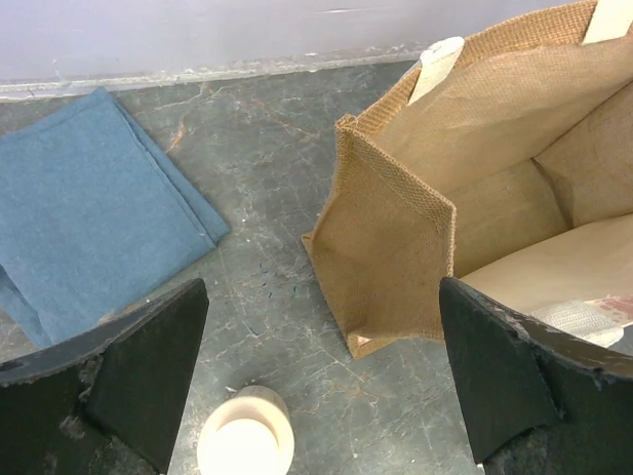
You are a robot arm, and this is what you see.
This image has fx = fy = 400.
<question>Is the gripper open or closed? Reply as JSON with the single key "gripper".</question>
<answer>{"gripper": "open"}</answer>
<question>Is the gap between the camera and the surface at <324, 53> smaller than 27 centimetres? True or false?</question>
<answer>False</answer>
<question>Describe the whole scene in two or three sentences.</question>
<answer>A folded blue cloth lies on the left of a dark grey, scuffed surface, and an open brown fabric bag with pale handles is on the right. A round, cream-coloured object sits near the bottom, between two dark gripper fingers. A pale grey strip runs along the top of the view.</answer>
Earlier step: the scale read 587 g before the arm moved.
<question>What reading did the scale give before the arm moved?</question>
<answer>The scale read 587 g.</answer>
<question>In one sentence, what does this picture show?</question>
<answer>It shows a view from above of a gripper over a grey surface holding a folded blue cloth, an open brown bag and a round cream-coloured object.</answer>
